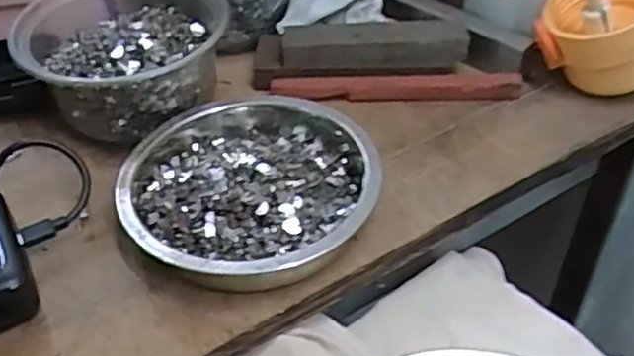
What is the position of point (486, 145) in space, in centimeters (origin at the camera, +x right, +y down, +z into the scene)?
(9.3, -1.8, 37.9)

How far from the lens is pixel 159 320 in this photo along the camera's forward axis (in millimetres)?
301

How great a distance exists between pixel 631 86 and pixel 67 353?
32.7cm

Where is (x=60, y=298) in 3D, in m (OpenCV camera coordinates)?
(-0.117, 0.055, 0.313)

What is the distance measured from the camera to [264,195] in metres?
0.31

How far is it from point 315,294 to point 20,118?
23.0 cm

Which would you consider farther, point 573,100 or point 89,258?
point 573,100

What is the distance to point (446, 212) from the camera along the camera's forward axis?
33.9cm

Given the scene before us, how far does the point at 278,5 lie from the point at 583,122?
19.9 cm

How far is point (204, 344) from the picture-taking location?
0.954 feet

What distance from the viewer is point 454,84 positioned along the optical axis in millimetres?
410

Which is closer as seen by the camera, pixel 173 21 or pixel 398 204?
pixel 398 204

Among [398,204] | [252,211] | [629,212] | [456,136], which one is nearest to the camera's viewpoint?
[252,211]

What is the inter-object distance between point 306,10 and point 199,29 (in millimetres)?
72

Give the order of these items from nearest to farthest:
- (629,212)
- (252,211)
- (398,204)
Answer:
1. (252,211)
2. (398,204)
3. (629,212)

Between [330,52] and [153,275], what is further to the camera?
[330,52]

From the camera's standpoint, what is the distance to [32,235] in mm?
323

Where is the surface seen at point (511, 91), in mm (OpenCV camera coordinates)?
(114, -51, 406)

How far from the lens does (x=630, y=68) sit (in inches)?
14.89

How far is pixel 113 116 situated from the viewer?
36.4cm

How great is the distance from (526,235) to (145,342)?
389 mm

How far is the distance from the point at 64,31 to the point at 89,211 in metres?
0.14

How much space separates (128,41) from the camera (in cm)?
37.1
